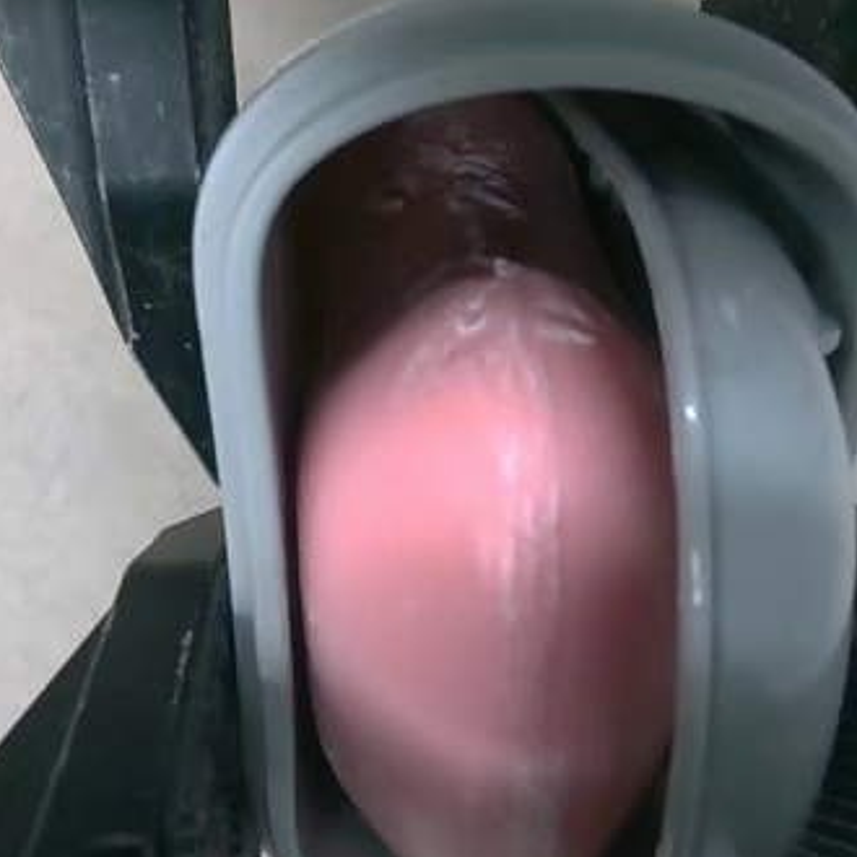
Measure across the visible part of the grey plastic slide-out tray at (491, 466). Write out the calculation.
Actual size: about 3.8 cm
Opposite edges: (216, 431), (852, 513)
Size in the image = sqrt((852 - 216)^2 + (513 - 431)^2) = 641 px
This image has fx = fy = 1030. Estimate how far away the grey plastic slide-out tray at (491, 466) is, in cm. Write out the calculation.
Distance = focal length * actual size / size in the image = 1030 * 3.8 / 641 = 6.1 cm
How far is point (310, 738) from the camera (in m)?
0.071
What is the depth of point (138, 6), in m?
0.062
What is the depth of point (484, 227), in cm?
6.5
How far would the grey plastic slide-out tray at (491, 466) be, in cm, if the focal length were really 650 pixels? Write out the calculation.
Distance = focal length * actual size / size in the image = 650 * 3.8 / 641 = 3.9 cm
